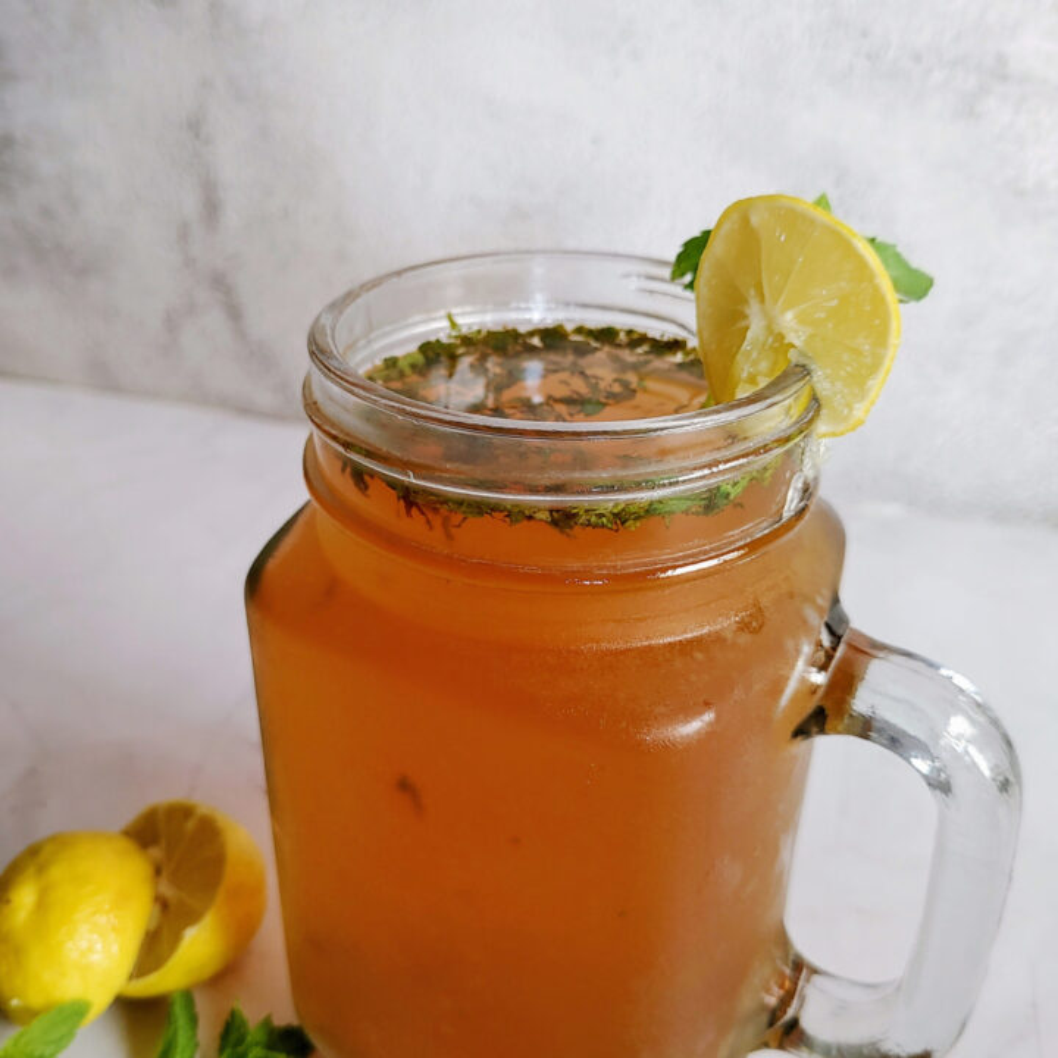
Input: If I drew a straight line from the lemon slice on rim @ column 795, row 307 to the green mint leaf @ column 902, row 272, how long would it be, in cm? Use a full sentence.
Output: The actual distance between the lemon slice on rim @ column 795, row 307 and the green mint leaf @ column 902, row 272 is close to 2.0cm.
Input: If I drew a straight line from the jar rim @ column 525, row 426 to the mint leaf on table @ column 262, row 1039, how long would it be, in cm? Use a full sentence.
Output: The actual distance between the jar rim @ column 525, row 426 and the mint leaf on table @ column 262, row 1039 is close to 11.9cm.
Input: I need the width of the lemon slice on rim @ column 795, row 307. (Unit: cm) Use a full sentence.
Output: The span of the lemon slice on rim @ column 795, row 307 from edge to edge is 3.4cm.
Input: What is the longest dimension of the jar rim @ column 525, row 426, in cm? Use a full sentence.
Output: The span of the jar rim @ column 525, row 426 along its longest direction is 6.9cm.
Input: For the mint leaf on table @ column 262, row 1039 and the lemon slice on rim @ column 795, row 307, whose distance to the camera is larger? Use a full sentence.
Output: Of the two, the mint leaf on table @ column 262, row 1039 and the lemon slice on rim @ column 795, row 307, the farther is the mint leaf on table.
